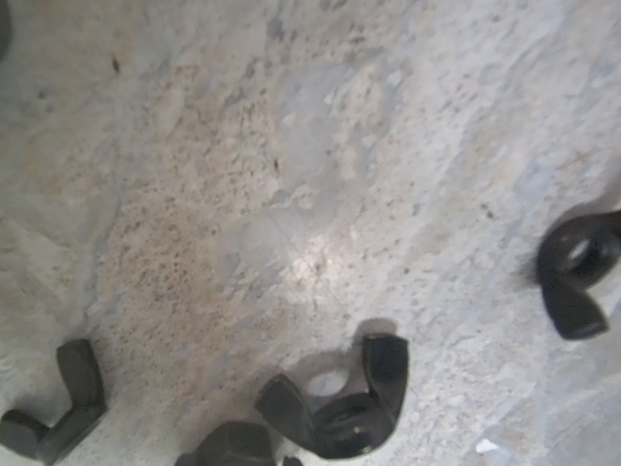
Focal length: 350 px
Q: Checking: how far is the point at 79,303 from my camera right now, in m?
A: 0.068 m.
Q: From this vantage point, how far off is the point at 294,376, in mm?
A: 88 mm.
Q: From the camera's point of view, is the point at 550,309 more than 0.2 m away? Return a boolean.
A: False
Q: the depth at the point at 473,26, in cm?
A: 7.6 cm.
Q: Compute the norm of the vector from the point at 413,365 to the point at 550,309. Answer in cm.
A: 3.3 cm.
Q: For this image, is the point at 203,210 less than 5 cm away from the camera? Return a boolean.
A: False
